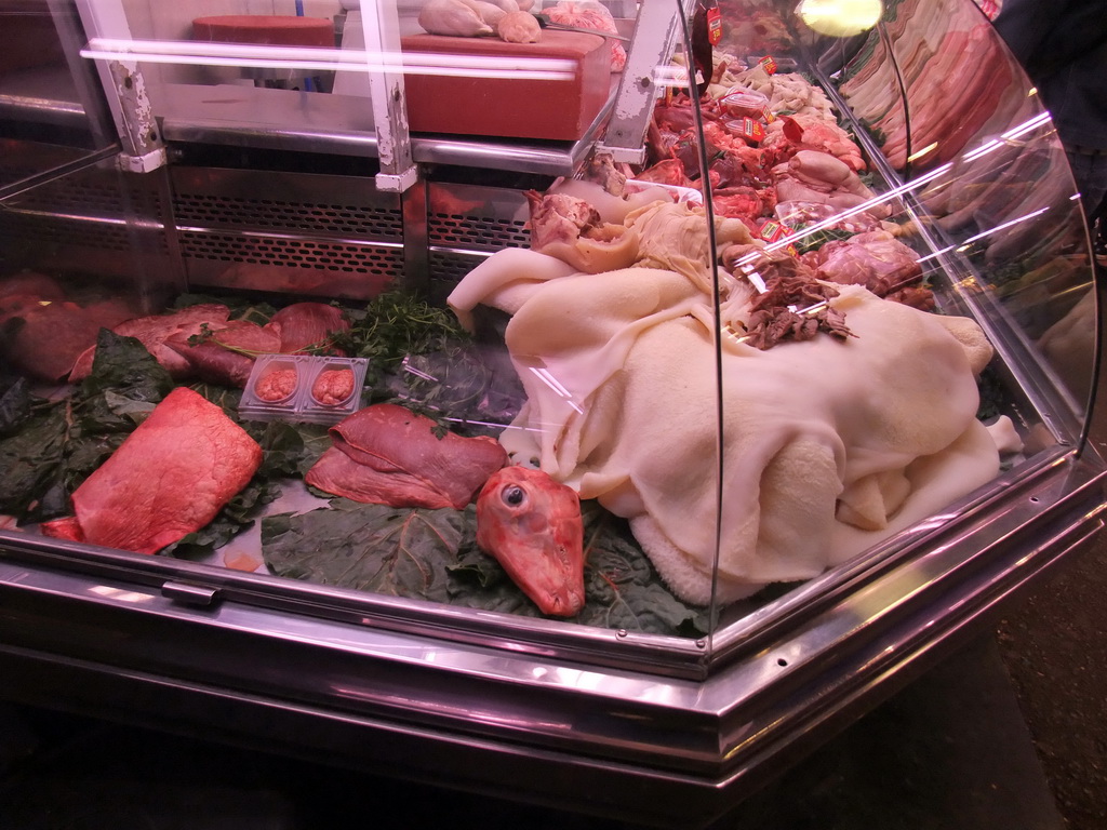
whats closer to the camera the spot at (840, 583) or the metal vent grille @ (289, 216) the spot at (840, 583)
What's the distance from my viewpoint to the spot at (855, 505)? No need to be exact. roughly 1.17 m
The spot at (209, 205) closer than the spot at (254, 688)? nope
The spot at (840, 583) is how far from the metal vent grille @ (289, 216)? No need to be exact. roughly 1.20 m
